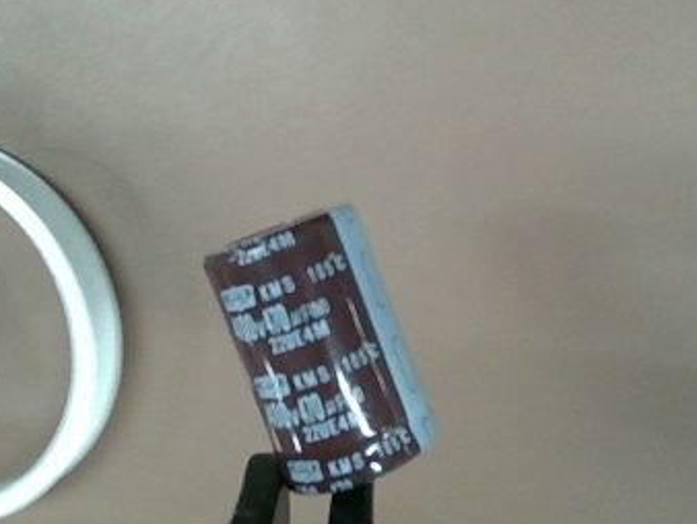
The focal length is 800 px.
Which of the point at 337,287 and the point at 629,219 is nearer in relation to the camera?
the point at 337,287

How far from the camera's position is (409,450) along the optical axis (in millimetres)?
131

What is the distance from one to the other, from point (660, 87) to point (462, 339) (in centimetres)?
11.5

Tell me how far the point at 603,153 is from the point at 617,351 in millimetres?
74

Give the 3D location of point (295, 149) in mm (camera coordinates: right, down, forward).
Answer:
(-20, -43, 301)

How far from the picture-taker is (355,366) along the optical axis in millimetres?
129

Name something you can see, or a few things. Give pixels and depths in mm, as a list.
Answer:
- white curved bracket (97, 345): 312 mm

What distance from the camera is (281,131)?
0.30m

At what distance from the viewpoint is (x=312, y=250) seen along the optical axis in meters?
0.13

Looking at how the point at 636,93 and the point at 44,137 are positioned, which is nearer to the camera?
the point at 636,93

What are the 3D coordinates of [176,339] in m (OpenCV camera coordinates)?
(-0.070, 0.031, 0.327)

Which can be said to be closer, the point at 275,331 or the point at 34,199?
the point at 275,331

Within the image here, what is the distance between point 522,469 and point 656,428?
53 millimetres

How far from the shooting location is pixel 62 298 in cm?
33.2

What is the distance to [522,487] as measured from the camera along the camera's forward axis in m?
0.31

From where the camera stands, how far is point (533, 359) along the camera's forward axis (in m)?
0.30

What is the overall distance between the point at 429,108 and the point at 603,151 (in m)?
0.06

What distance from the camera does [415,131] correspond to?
292 mm
